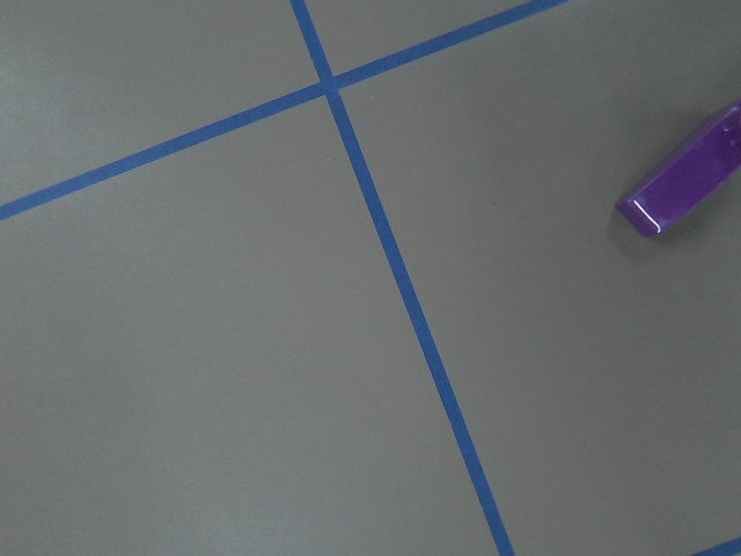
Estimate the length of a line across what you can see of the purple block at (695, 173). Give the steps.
Physical size ≈ 3.4 cm
Edges: (675, 151), (711, 190)
Size in the image = √((711 - 675)² + (190 - 151)²) = 53 px
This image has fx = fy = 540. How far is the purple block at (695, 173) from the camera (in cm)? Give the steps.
Distance from the camera = focal length · physical size / size in the image = 540 · 3.4 / 53 = 34.6 cm
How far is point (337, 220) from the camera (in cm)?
38.3
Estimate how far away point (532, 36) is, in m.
0.383
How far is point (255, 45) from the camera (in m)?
0.389
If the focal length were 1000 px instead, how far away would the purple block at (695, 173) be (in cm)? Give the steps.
Distance from the camera = focal length · physical size / size in the image = 1000 · 3.4 / 53 = 64.2 cm
